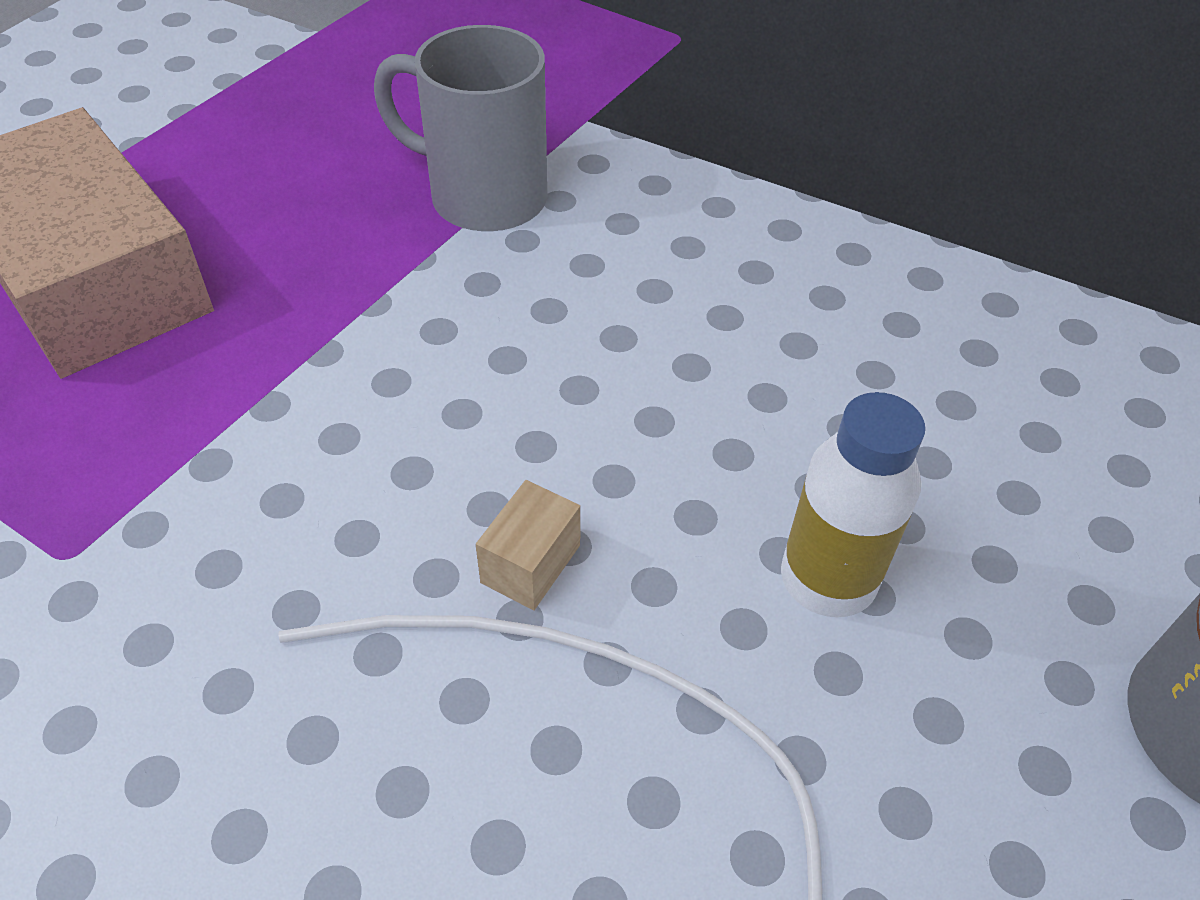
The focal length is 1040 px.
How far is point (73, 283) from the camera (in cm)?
49.9
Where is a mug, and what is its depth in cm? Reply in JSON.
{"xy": [476, 127], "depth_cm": 55.6}
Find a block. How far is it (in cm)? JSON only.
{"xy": [529, 544], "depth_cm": 43.5}
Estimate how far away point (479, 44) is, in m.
0.591
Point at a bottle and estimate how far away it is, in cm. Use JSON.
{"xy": [854, 506], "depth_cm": 39.4}
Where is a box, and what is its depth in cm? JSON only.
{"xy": [89, 245], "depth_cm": 51.0}
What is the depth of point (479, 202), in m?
0.594
